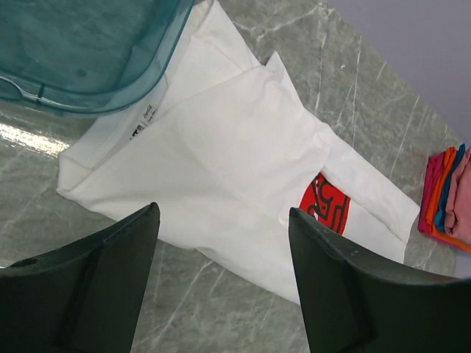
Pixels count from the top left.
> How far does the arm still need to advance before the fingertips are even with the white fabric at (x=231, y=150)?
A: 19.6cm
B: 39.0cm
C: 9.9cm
A: 19.6cm
